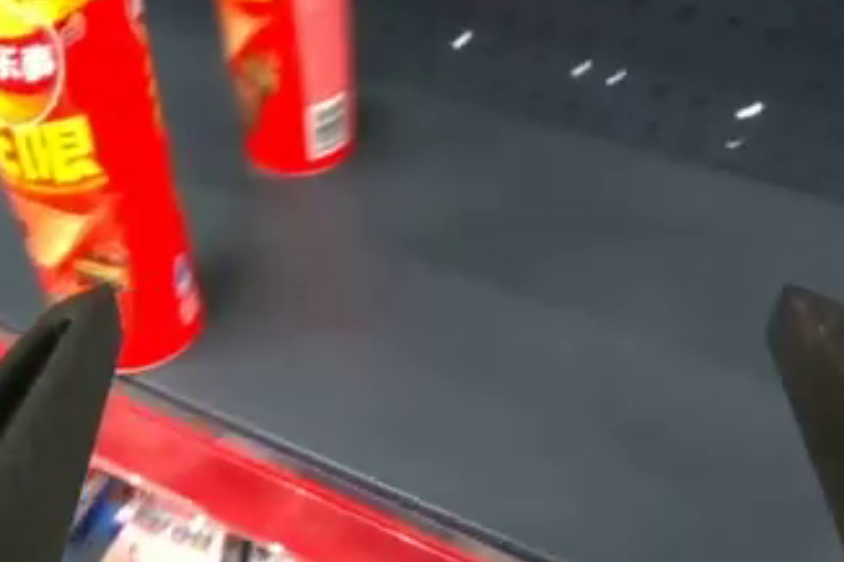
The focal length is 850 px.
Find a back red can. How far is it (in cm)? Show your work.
Pixel: (280, 22)
Edges: (220, 29), (352, 19)
Apparent span = √((352 - 220)² + (29 - 19)²) = 132 px
Physical span ≈ 6.8 cm
Distance = focal length · physical span / apparent span = 850 · 6.8 / 132 = 43.8 cm
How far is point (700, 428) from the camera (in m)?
0.364
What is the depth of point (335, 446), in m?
0.356
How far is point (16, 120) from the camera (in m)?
0.275
